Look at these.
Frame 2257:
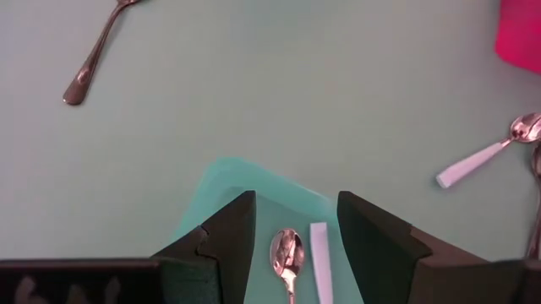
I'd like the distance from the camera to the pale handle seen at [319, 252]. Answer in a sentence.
The pale handle seen at [319, 252] sits about 23.9 centimeters away.
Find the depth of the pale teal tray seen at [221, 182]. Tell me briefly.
Close to 24.8 centimeters.
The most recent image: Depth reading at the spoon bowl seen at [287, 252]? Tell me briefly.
Approximately 23.2 centimeters.
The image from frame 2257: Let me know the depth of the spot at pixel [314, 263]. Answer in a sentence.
The depth is 23.7 centimeters.
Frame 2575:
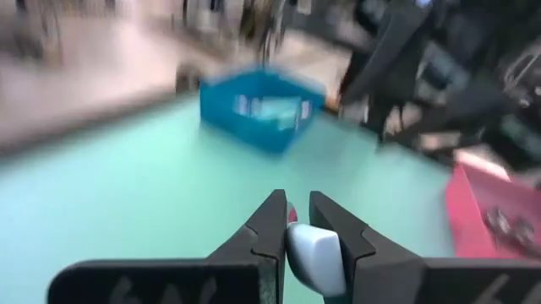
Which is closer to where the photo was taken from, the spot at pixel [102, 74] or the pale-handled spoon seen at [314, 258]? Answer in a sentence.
The pale-handled spoon seen at [314, 258] is closer.
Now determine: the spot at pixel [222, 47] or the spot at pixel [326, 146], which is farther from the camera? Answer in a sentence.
The spot at pixel [222, 47] is the more distant one.
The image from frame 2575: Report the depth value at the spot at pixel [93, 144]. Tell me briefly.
Around 39.4 centimeters.
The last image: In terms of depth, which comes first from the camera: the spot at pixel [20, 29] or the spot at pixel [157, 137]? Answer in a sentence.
The closer one is the spot at pixel [157, 137].
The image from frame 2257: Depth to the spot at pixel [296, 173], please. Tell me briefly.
Roughly 25.8 centimeters.
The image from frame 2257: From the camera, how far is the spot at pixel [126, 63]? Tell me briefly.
Roughly 26.4 centimeters.
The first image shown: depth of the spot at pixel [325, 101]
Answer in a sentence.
It's 28.1 centimeters away.
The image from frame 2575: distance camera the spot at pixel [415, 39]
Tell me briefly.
Maybe 19.0 centimeters.
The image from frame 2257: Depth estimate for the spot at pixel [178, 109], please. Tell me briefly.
Roughly 26.0 centimeters.
